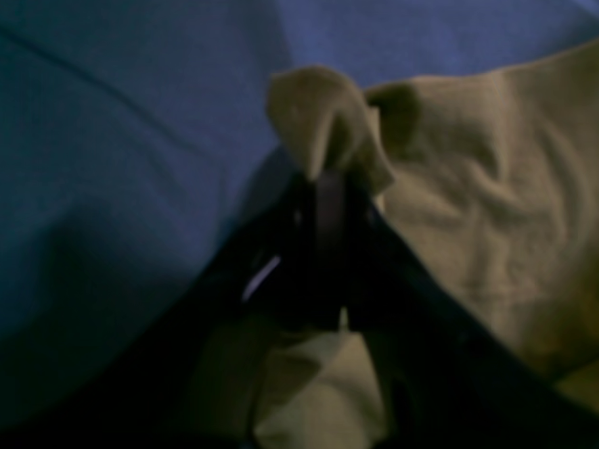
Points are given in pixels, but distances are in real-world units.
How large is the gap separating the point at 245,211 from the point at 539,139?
152 millimetres

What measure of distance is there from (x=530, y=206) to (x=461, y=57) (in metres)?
0.082

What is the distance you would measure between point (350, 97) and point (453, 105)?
8.6 centimetres

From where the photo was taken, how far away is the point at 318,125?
0.339ft

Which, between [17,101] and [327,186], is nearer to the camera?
[327,186]

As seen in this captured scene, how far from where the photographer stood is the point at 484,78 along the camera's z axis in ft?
0.560

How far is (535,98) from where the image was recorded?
0.588 feet

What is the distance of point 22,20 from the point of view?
0.141 metres

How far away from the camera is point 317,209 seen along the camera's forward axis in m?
0.097

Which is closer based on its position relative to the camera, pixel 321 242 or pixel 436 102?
pixel 321 242

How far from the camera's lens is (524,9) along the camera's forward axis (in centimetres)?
18.0

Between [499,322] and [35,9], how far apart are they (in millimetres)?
236

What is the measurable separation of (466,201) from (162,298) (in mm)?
142

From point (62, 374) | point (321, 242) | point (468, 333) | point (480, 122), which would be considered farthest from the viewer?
point (480, 122)

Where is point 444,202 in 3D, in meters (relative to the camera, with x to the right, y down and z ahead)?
(0.069, -0.010, 0.170)

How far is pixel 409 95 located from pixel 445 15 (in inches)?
1.91

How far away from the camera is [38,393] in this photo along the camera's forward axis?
0.139 m

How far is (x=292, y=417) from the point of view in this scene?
0.476 ft

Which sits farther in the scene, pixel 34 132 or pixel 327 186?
pixel 34 132

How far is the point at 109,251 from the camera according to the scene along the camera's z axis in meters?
0.145

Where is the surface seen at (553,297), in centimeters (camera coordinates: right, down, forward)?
(13.3, 3.8, 18.1)

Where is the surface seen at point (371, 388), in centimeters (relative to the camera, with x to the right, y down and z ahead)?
(3.0, 6.8, 14.8)

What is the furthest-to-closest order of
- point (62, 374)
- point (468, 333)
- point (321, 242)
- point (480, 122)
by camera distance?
point (480, 122) > point (62, 374) > point (321, 242) > point (468, 333)
